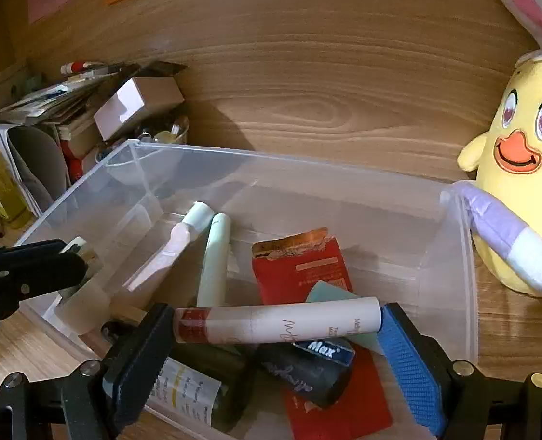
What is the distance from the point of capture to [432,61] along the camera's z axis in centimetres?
20.6

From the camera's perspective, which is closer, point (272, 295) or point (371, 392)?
point (371, 392)

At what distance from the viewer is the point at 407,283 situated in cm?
19.3

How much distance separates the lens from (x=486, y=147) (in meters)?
0.178

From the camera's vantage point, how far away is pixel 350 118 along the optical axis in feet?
0.889

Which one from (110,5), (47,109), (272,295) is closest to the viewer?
(272,295)

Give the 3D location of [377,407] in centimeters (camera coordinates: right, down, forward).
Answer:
(5.7, 10.0, 12.9)

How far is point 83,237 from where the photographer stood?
0.652ft

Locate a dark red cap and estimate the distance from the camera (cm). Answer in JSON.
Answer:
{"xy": [192, 326], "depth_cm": 10.7}

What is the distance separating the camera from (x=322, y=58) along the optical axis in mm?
240

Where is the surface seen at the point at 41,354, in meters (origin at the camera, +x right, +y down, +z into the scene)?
(-0.183, 0.104, 0.165)

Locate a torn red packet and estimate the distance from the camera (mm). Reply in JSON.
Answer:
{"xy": [301, 267], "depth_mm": 175}

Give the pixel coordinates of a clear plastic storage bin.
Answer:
(458, 248)

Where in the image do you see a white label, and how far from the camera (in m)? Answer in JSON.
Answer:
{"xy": [193, 393], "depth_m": 0.111}

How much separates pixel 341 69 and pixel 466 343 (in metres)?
0.240

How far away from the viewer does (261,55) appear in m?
0.254

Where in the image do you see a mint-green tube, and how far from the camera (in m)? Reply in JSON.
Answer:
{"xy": [214, 262], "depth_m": 0.191}

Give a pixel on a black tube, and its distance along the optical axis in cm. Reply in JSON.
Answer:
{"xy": [304, 371], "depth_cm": 12.0}

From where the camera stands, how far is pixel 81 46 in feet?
0.940

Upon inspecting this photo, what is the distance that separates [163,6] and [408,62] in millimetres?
248

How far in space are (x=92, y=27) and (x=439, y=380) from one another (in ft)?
1.453

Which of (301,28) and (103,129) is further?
(103,129)

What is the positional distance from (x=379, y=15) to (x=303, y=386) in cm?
27.1
